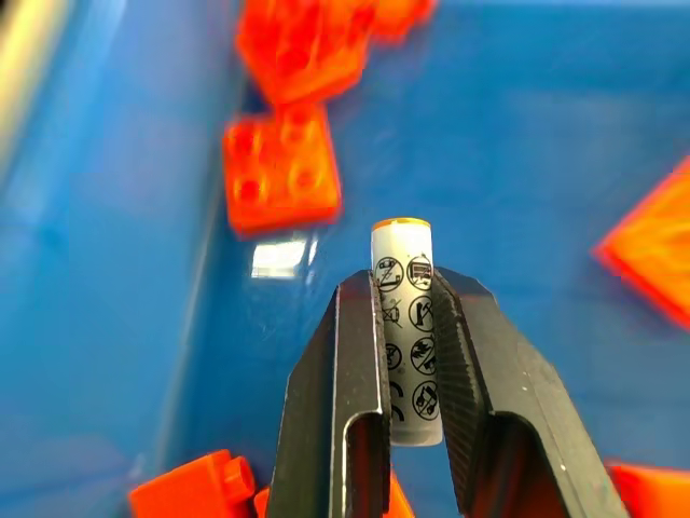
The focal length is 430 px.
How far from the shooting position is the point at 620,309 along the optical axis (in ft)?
0.401

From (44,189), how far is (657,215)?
0.158 metres

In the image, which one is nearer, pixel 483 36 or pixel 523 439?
pixel 523 439

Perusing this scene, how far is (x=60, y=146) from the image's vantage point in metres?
0.087

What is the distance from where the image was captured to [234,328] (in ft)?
0.435

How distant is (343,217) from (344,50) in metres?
0.062

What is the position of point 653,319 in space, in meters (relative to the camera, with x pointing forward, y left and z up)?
(0.120, -0.090, -0.017)

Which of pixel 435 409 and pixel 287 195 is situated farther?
pixel 287 195

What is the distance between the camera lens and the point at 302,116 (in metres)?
0.144

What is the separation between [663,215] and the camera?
12.4cm

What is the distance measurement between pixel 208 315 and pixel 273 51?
0.094m

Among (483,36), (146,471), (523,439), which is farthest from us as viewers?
(483,36)

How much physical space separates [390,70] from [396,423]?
0.127 meters

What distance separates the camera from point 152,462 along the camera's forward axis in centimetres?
11.6

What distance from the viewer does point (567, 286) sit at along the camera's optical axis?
126mm

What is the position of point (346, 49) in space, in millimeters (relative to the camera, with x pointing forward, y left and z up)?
(152, -2, 75)

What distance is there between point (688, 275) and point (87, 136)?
6.25 inches

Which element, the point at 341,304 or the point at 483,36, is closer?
the point at 341,304

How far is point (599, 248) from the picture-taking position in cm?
13.0

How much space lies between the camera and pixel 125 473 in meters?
0.111

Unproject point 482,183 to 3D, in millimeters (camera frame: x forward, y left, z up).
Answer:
(144, -48, 25)

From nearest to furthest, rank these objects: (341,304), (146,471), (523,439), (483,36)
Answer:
(523,439) → (341,304) → (146,471) → (483,36)

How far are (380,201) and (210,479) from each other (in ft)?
0.308
